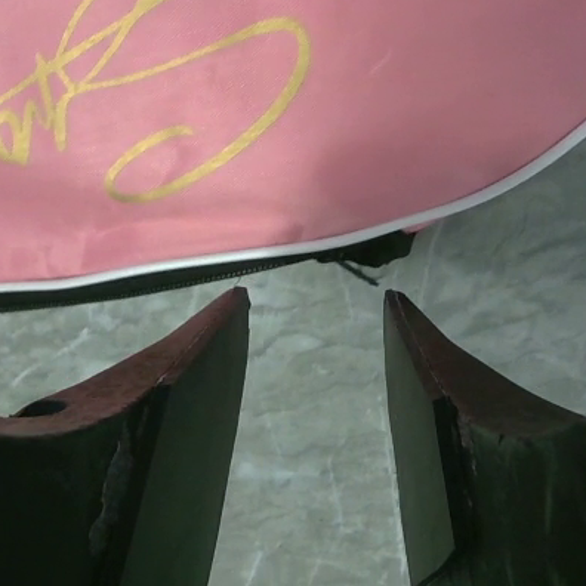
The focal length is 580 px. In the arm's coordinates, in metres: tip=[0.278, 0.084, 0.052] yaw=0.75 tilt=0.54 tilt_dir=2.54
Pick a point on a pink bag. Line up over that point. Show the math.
Pink bag: at (117, 80)
Going straight down, the gripper lands at: (330, 259)
Gap right in the image ≈ -0.051 m
Gap up in the image ≈ 0.055 m
Image right, in the arm's axes = (cos(yaw), sin(yaw)) = (cos(0.75), sin(0.75)) = (0.732, 0.682)
Image up, in the arm's axes = (-sin(yaw), cos(yaw)) = (-0.682, 0.732)
Move = gap right * image right + gap up * image up = -0.051 * (0.732, 0.682) + 0.055 * (-0.682, 0.732) = (-0.075, 0.005) m
New position = tip + move = (0.278, 0.084) + (-0.075, 0.005) = (0.203, 0.089) m
Distance to move = sqrt((-0.075)^2 + 0.005^2) = 0.075 m
Lined up already (within 0.02 m)? 0.075 >= 0.02, so no
